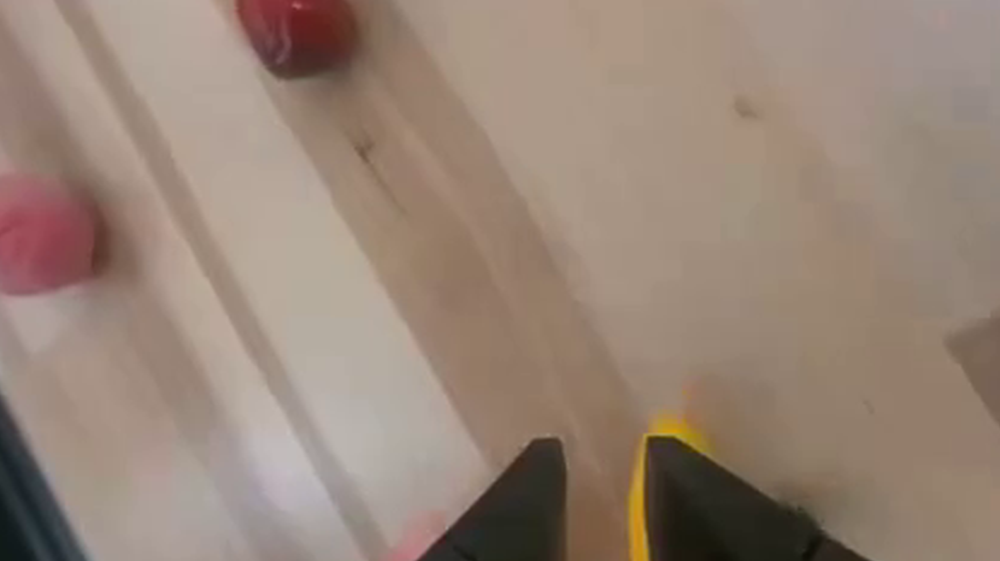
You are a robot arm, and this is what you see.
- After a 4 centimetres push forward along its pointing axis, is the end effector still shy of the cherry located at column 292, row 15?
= Yep.
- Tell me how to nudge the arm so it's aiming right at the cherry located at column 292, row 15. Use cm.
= left 5.8 / up 6.0
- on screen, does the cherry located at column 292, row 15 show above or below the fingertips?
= Above.
